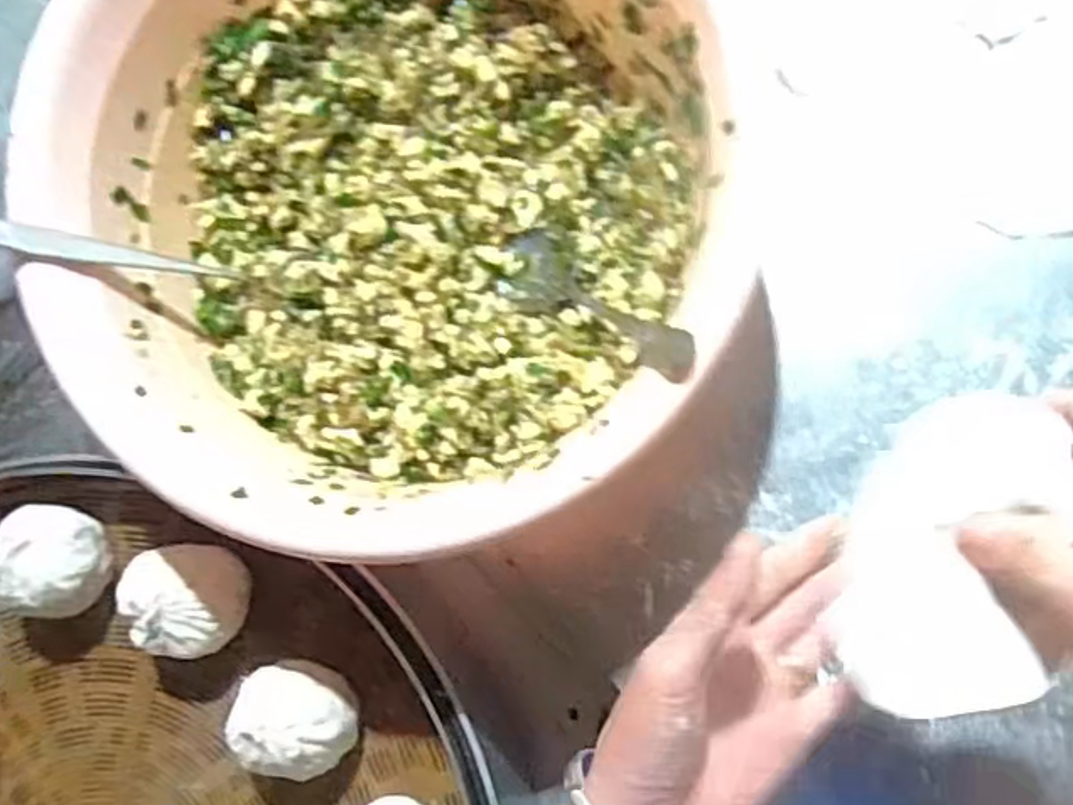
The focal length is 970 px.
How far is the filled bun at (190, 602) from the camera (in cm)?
54.8
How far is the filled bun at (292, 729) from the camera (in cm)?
53.9
